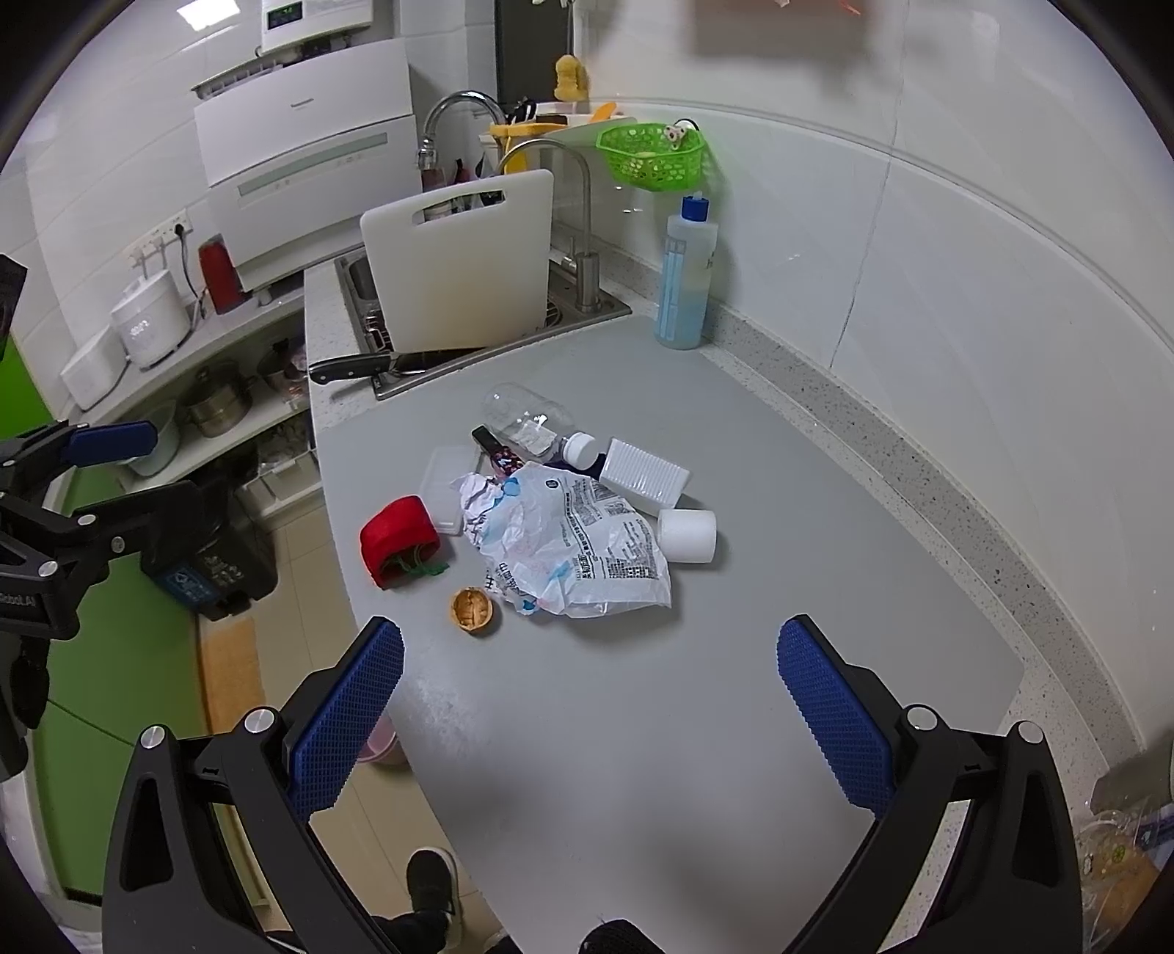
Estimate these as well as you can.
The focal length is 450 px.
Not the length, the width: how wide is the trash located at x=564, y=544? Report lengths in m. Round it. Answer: 0.13 meters
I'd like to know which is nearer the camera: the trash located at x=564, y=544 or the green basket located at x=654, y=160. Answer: the trash
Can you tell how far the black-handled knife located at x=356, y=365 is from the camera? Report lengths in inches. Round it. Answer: 20 inches
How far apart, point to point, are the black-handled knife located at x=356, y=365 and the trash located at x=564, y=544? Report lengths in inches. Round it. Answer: 16 inches
